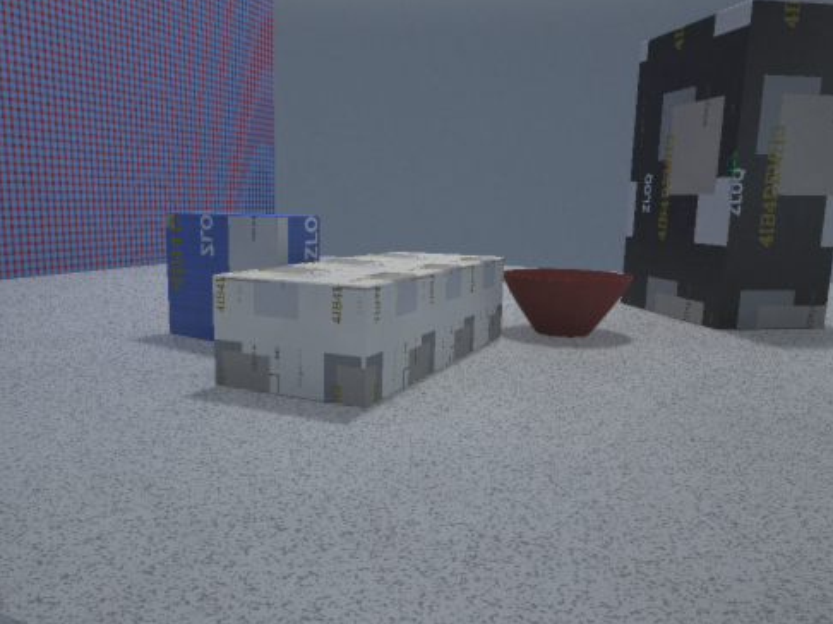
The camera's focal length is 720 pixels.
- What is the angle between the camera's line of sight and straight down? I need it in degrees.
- 81°
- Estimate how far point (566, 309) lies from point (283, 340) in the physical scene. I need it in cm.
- 22.4 cm
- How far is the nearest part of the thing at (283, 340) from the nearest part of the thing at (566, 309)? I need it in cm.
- 0.7 cm
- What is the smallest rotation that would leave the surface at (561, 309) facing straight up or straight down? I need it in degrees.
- 57°
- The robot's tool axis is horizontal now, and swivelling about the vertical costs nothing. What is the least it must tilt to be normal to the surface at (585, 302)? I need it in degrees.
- 32°
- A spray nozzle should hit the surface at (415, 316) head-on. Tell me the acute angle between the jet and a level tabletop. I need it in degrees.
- 0°
